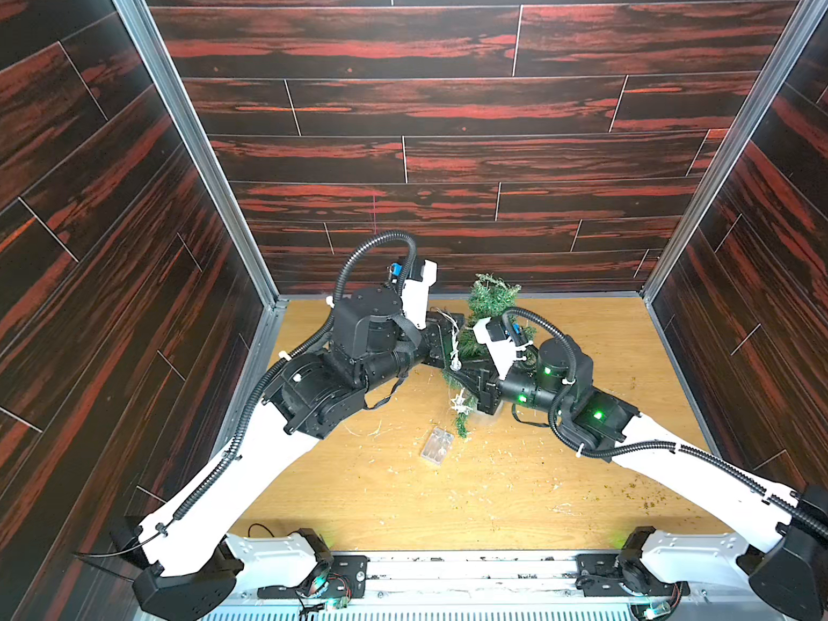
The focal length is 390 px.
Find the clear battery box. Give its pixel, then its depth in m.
(437, 445), 0.912 m
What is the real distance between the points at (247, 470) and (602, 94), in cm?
91.2
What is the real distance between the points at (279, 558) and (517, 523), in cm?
47.3
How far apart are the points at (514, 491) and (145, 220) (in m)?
0.914
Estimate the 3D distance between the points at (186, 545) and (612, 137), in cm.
101.6
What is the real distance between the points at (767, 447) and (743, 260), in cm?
39.8
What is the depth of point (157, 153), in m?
0.775
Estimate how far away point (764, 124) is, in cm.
82.2
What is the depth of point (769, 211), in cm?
79.5
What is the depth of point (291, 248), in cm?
111.4
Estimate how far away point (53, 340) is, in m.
0.566
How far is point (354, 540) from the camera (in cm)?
79.9
